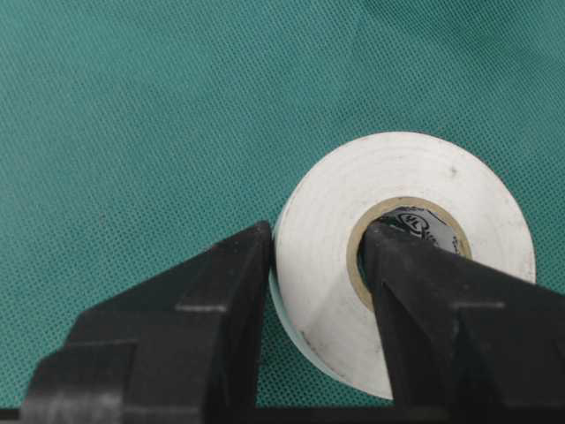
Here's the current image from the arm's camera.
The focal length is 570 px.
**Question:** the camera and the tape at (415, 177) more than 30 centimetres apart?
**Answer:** no

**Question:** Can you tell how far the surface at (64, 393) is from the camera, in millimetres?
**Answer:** 74 millimetres

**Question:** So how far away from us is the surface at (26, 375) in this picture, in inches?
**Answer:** 6.2 inches

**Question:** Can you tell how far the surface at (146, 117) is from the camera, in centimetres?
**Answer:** 17.6 centimetres

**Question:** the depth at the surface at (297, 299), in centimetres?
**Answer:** 14.8 centimetres

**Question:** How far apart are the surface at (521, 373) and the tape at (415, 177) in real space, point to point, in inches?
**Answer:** 3.4 inches

